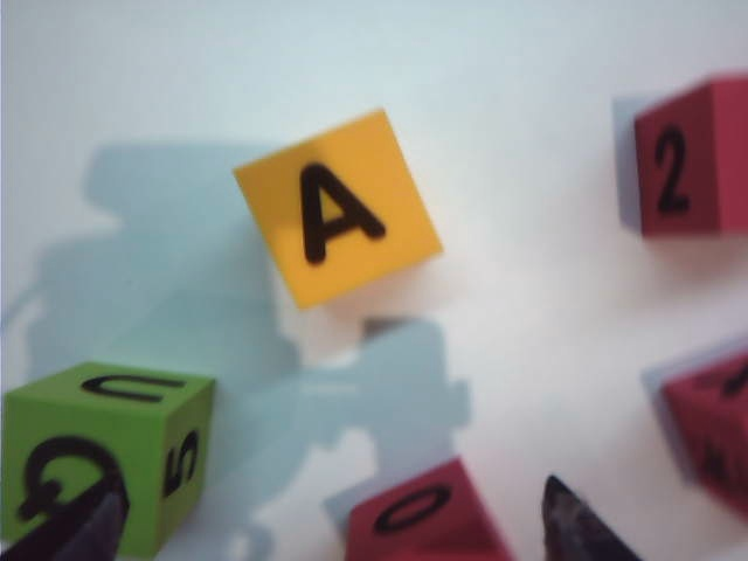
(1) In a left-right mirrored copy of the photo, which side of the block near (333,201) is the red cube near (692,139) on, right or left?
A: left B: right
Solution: A
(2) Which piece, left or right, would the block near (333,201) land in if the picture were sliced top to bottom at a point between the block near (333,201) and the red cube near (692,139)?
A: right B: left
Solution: B
